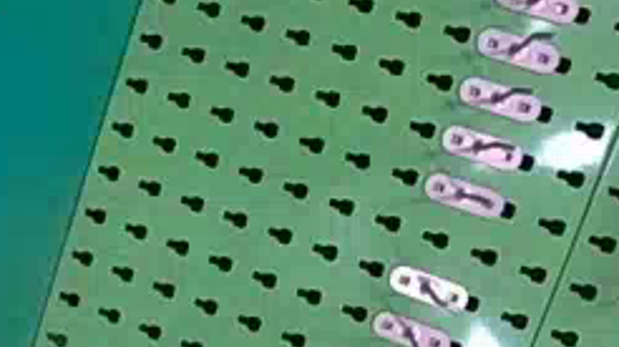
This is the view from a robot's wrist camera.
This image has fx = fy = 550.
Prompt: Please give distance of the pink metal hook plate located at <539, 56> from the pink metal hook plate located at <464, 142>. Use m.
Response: Approximately 0.133 m.

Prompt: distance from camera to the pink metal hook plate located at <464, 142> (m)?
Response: Approximately 0.656 m.

